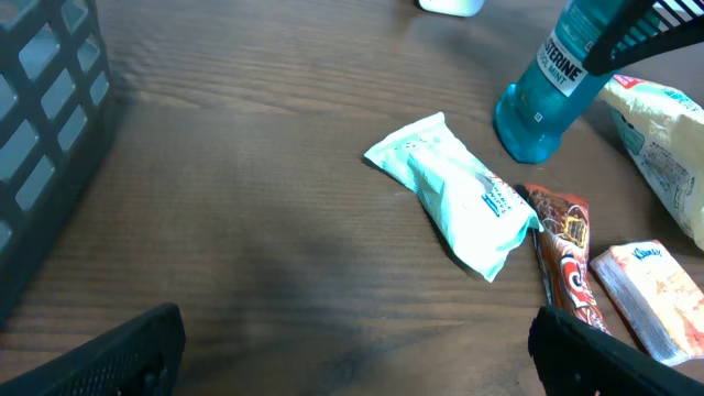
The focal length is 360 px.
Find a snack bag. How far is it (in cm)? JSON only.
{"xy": [482, 215], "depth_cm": 22.9}
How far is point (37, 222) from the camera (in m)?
0.177
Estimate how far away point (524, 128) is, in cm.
29.8
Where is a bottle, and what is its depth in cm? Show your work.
Position in the image: (543, 102)
Endpoints: (537, 55), (594, 96)
Apparent size = √((594 - 537)² + (96 - 55)²) = 70 px
Physical size ≈ 5.1 cm
Depth = focal length · physical size / apparent size = 360 · 5.1 / 70 = 26.2 cm
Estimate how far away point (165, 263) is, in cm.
20.2
